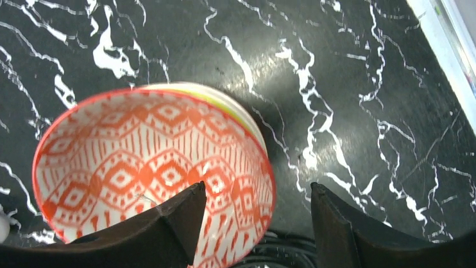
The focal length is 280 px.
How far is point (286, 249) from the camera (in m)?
0.269
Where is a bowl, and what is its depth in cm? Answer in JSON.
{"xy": [140, 142], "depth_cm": 17.1}
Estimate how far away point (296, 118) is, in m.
0.251
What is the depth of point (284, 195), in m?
0.267
